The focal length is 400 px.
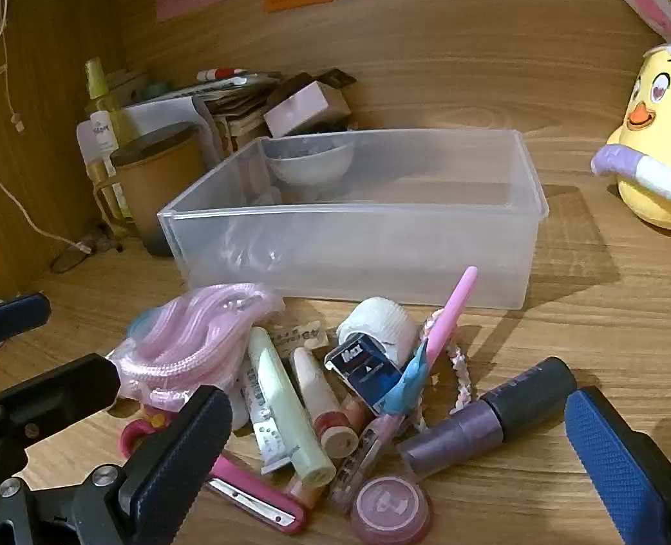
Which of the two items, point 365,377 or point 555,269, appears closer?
point 365,377

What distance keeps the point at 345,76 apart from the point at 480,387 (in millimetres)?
356

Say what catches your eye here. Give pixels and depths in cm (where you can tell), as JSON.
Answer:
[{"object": "clear plastic bin", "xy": [353, 238]}, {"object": "small grey bowl", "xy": [311, 161], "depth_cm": 38.3}, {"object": "purple nail polish bottle", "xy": [487, 419], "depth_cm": 15.3}, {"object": "round pink compact", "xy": [392, 512], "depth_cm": 13.8}, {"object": "pale green tube", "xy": [285, 405], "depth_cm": 17.6}, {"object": "pink pen", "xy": [449, 318], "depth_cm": 19.7}]

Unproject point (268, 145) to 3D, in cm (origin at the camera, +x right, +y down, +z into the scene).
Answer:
(-7.0, -12.8, 38.6)

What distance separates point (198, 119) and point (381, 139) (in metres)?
0.183

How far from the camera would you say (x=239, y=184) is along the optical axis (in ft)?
1.182

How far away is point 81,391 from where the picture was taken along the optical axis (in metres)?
0.108

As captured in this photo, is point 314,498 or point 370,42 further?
point 370,42

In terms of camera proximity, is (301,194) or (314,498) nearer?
(314,498)

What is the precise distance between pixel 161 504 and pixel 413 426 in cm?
13.7

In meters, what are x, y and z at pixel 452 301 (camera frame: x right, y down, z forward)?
(0.062, 0.015, 0.204)

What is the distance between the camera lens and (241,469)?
0.564 feet

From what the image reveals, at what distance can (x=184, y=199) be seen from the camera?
0.949 feet

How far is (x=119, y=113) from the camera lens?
14.42 inches

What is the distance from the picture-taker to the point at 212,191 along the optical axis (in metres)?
0.321

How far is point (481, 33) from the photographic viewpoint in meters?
0.342

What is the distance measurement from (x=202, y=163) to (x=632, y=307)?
0.395 metres

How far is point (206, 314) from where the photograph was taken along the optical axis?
9.64 inches
